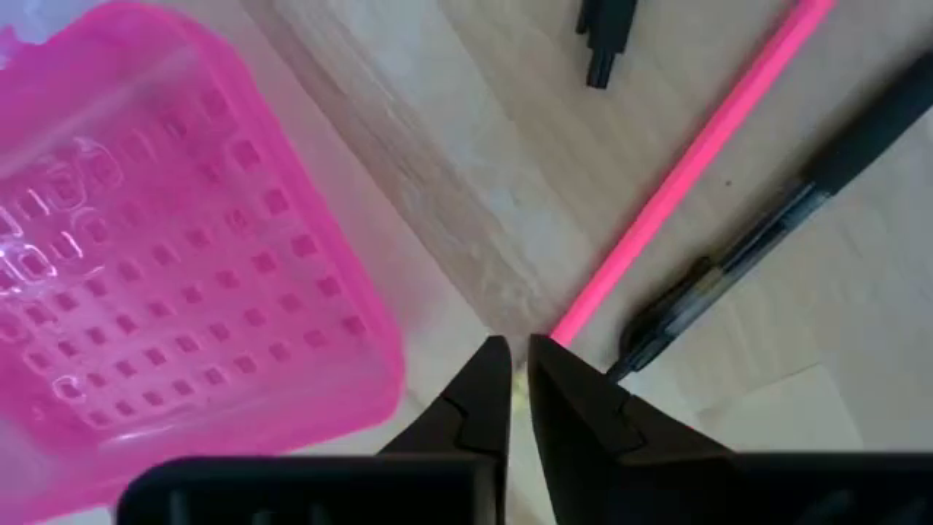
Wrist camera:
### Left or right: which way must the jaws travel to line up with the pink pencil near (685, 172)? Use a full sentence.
The side of the gripper that the pink pencil near (685, 172) is on is the right.

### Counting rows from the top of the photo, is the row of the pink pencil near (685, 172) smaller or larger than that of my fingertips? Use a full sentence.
The row number is smaller for the pink pencil near (685, 172).

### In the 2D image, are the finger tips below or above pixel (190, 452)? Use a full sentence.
The finger tips appear above pixel (190, 452) in the 2D image.

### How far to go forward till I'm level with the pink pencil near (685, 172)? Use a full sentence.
The axial distance from the jaws to the pink pencil near (685, 172) is 4.1 cm.

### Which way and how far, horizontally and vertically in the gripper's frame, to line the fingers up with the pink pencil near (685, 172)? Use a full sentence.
In the gripper frame, pointing the fingers straight at the pink pencil near (685, 172) calls for a shift of 5.2 cm right and 3.5 cm up.

